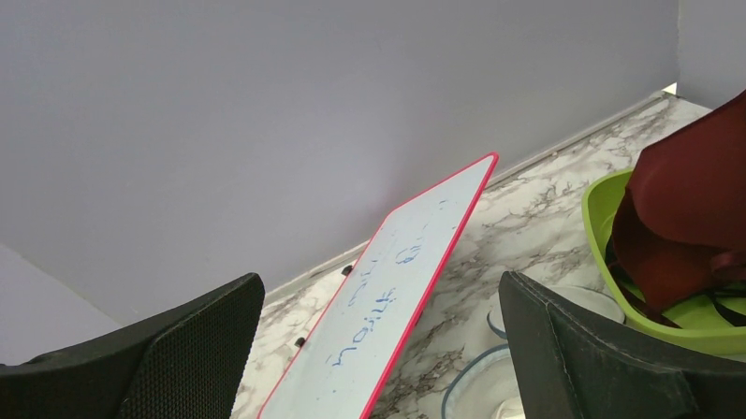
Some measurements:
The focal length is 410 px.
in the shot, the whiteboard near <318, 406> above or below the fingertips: below
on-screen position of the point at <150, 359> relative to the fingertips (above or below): below
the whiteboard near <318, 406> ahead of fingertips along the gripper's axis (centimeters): 5.2
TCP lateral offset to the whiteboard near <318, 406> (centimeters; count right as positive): -8.1
